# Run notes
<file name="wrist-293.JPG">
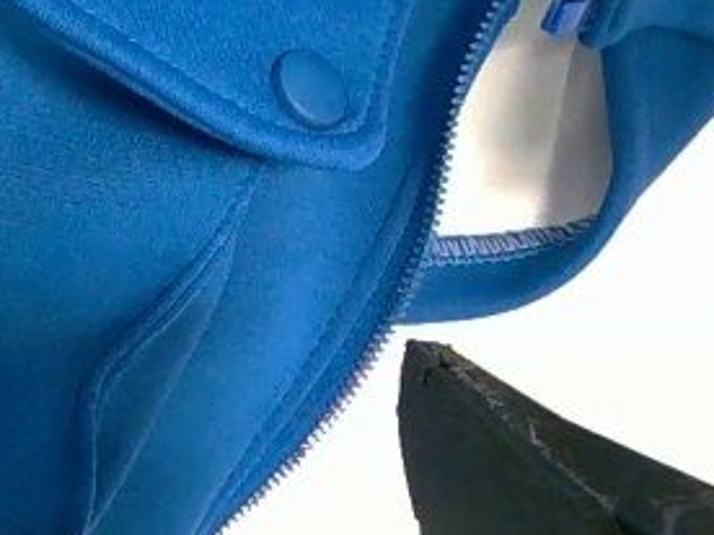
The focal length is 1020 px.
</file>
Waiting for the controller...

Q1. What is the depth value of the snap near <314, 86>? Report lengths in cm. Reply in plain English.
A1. It's about 18.3cm away.

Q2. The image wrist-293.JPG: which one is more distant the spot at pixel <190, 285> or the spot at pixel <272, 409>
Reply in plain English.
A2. I'd go with the spot at pixel <272, 409>.

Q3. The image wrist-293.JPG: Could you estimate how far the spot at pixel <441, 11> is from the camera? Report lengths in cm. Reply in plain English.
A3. Depth: 22.2cm.

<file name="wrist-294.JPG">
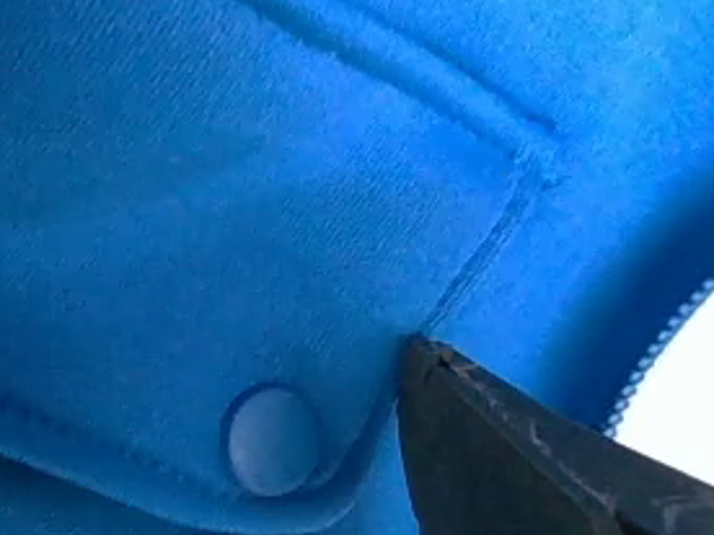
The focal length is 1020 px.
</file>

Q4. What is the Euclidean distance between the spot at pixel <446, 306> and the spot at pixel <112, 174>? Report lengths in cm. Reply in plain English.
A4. It comes to 5.4cm.

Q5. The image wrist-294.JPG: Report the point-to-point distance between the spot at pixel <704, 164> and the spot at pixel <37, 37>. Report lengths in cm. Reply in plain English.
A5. It comes to 10.6cm.

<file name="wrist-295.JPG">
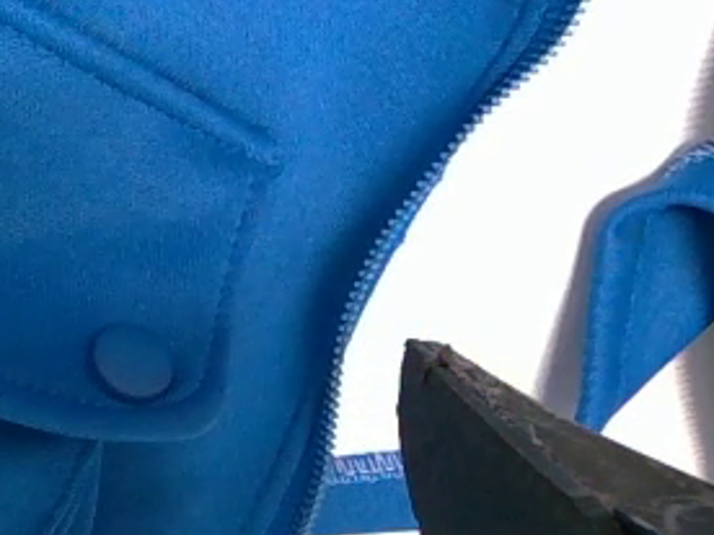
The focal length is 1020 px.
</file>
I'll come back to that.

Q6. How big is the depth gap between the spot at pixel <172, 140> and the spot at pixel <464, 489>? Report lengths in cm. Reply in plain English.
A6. The spot at pixel <172, 140> is 6.7cm farther back.

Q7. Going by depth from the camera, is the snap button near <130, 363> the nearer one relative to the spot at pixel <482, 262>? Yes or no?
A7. Yes.

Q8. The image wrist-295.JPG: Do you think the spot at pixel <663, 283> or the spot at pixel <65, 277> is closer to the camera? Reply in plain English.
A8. The spot at pixel <65, 277> sits closer.

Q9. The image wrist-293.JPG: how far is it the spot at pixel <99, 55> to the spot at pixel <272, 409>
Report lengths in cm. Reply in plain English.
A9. I'd say 10.1cm.

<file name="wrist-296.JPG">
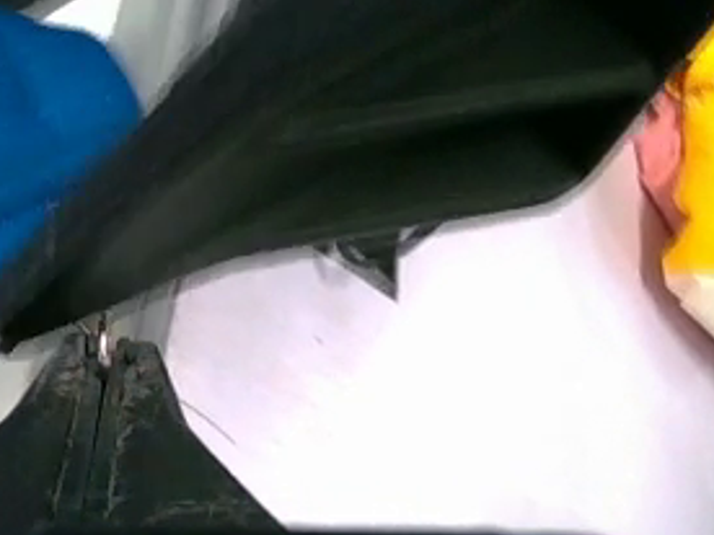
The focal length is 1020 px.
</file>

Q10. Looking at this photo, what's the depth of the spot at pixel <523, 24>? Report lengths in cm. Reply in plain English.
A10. The camera is 12.0cm from the spot at pixel <523, 24>.

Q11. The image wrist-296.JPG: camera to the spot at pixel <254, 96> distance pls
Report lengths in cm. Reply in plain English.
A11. Its depth is about 9.5cm.

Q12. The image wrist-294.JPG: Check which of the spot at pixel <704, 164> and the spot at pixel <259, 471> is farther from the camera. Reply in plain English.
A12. The spot at pixel <704, 164> is more distant.

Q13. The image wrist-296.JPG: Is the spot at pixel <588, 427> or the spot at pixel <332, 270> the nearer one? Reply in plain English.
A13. Should be the spot at pixel <332, 270>.

